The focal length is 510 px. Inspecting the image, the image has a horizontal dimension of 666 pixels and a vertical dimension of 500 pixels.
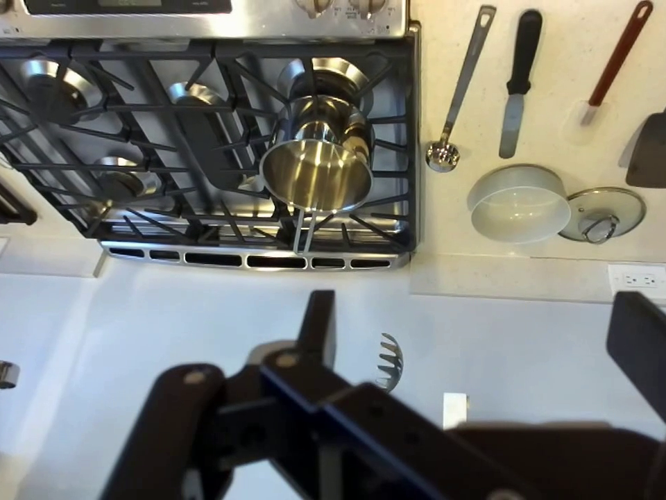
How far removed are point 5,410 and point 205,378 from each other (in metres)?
1.308

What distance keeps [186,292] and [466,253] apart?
0.686 metres

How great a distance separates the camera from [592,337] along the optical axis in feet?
3.527

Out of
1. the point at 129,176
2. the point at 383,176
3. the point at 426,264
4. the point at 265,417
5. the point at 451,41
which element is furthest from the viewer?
the point at 426,264

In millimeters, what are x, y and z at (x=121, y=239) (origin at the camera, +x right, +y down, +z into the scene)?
(-506, -26, 1268)

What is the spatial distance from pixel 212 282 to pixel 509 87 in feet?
2.791

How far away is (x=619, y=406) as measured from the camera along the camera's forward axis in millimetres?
992

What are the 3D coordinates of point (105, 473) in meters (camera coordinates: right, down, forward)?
(-0.463, 0.456, 1.080)

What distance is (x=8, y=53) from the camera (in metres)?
0.795

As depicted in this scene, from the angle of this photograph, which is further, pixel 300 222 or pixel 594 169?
pixel 300 222

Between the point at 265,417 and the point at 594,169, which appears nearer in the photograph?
the point at 265,417

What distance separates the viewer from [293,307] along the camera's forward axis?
4.025 feet

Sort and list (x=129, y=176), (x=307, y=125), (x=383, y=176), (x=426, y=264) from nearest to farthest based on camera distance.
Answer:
1. (x=307, y=125)
2. (x=383, y=176)
3. (x=129, y=176)
4. (x=426, y=264)

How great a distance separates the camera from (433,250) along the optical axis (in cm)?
117.7

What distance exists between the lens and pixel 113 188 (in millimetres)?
1116

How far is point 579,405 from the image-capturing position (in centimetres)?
100.9

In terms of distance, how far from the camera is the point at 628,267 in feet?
3.692

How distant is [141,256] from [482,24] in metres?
1.004

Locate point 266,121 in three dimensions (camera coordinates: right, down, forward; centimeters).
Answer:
(-11.2, -21.9, 88.2)

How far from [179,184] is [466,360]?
717mm

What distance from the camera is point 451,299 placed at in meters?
1.176

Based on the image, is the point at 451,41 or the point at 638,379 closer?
the point at 638,379

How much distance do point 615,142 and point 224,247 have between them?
0.861 metres
